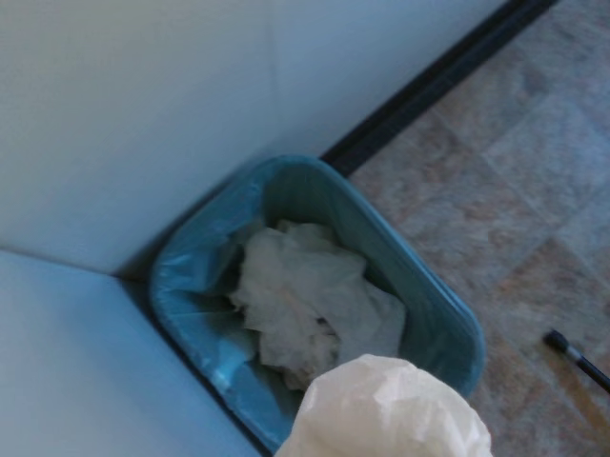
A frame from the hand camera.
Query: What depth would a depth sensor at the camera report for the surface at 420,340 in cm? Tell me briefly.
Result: Estimated at 76.7 centimetres.
